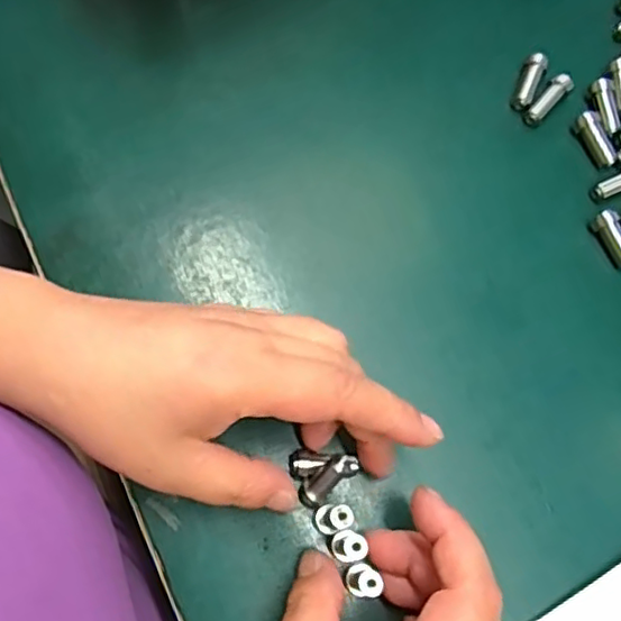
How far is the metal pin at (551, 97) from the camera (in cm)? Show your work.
Endpoints: (570, 76), (525, 123)
Real size ≈ 3.1 cm
Apparent size = √((570 − 525)² + (123 − 76)²) = 65 px
Focal length ≈ 690 px
Distance from the camera = focal length × real size / apparent size = 690 × 3.1 / 65 = 32.9 cm
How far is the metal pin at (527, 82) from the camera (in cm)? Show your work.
Endpoints: (541, 52), (516, 112)
Real size ≈ 3.1 cm
Apparent size = √((541 − 516)² + (112 − 52)²) = 65 px
Distance from the camera = focal length × real size / apparent size = 690 × 3.1 / 65 = 32.9 cm
